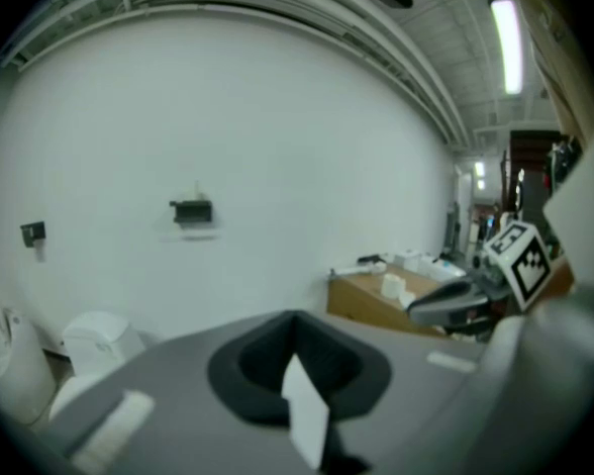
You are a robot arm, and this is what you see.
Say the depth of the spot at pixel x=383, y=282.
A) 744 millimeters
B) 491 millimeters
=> A
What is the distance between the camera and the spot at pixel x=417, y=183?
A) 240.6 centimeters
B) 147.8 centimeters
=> B
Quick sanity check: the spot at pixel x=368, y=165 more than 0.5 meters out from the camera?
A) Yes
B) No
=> A
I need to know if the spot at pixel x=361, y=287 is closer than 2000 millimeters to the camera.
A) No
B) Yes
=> B
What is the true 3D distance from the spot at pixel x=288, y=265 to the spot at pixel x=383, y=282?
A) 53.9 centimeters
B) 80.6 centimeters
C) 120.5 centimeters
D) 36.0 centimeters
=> A
